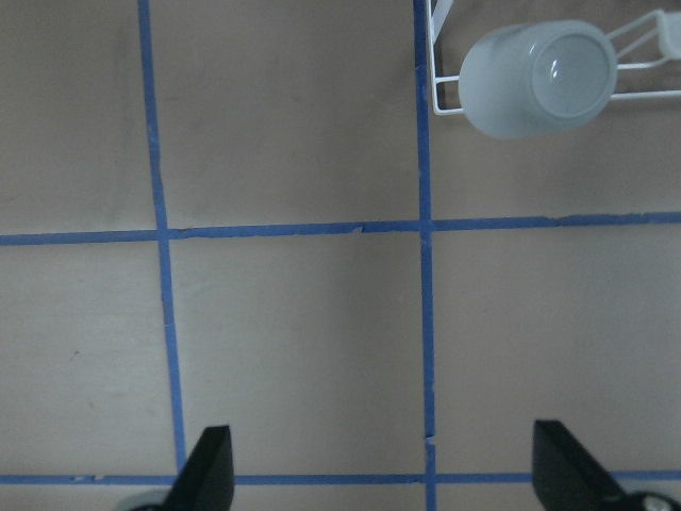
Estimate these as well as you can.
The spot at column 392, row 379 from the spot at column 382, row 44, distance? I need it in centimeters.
About 29.6 cm.

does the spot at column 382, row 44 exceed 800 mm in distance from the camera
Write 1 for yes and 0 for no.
0

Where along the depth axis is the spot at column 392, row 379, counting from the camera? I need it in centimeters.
It's about 45.5 cm away.

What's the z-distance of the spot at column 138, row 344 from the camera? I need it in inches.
It's about 18.3 in away.

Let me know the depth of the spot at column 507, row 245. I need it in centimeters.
Maybe 43.5 cm.

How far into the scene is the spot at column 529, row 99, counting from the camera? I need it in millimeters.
Close to 270 mm.

